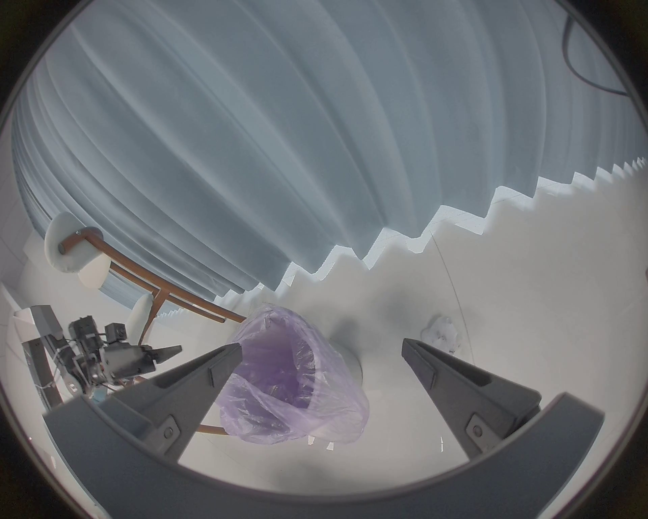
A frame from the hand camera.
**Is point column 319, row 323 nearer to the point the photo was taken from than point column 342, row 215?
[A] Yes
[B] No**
[B] No

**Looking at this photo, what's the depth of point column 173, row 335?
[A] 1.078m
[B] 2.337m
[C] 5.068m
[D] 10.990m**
[A] 1.078m

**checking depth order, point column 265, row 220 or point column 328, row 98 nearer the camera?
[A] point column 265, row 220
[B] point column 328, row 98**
[B] point column 328, row 98

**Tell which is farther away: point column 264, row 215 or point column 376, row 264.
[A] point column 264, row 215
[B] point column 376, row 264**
[B] point column 376, row 264

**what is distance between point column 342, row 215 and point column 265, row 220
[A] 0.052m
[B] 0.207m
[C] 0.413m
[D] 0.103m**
[B] 0.207m

